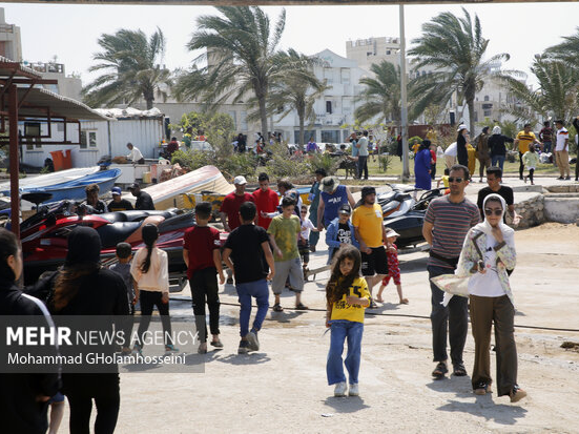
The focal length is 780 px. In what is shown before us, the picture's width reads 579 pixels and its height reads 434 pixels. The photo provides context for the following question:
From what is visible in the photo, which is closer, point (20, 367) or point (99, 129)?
point (20, 367)

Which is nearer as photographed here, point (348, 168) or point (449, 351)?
point (449, 351)

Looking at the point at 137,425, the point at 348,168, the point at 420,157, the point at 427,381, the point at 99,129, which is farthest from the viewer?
the point at 99,129

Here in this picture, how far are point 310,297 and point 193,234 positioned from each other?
3.57 metres

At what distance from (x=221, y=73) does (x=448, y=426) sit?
33595 mm

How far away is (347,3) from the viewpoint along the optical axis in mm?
6749

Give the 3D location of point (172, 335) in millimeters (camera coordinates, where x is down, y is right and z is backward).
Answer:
(1283, -1260, -8474)

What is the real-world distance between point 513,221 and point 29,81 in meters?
6.71

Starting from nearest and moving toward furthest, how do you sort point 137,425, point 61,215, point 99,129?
point 137,425, point 61,215, point 99,129

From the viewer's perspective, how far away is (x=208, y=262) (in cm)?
791

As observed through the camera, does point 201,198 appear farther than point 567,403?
Yes

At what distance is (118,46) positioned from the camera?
45509mm

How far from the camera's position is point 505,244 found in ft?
20.0

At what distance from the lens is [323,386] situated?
6615 mm

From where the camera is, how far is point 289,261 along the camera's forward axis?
988 cm

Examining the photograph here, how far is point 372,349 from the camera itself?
8.01 meters

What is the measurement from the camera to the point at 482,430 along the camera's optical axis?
17.7 ft

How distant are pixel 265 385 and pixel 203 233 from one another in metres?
1.95

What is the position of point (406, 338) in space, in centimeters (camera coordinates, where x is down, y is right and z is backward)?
(132, 127, -849)

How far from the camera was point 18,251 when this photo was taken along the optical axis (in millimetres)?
3748

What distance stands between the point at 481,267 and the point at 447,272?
2.91 feet

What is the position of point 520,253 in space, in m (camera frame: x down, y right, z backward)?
(0.70, 4.39, -14.82)

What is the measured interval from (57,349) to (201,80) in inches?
1389
